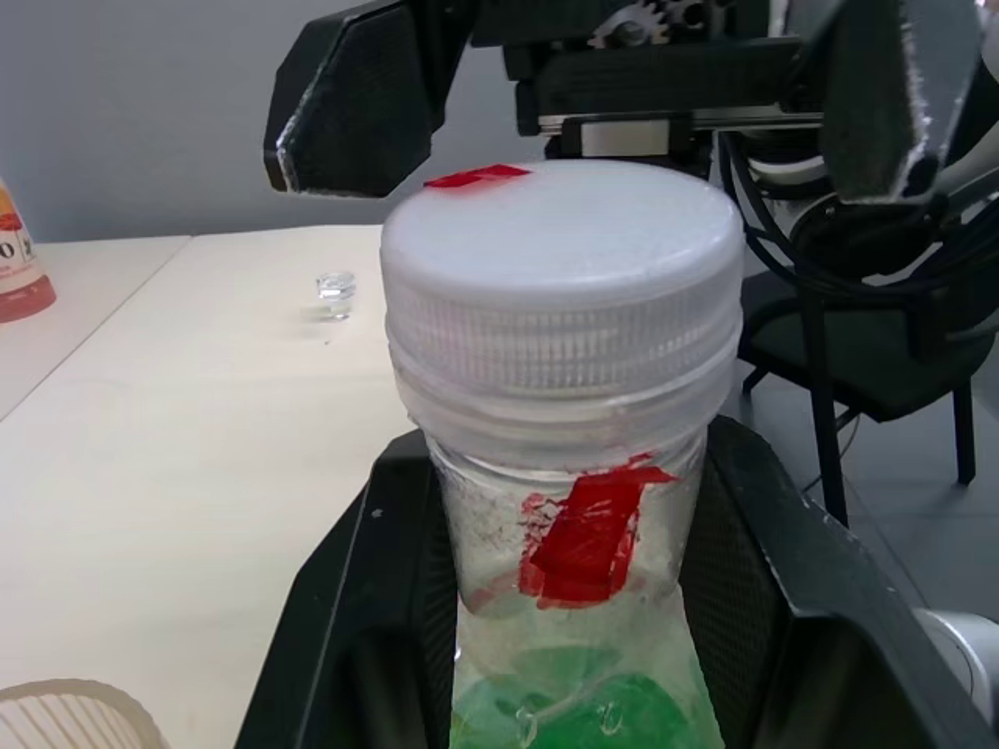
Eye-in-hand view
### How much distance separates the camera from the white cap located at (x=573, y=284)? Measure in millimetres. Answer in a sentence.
From the lens, the white cap located at (x=573, y=284) is about 53mm away.

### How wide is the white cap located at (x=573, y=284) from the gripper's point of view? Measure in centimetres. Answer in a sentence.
The real width of the white cap located at (x=573, y=284) is roughly 3.5cm.

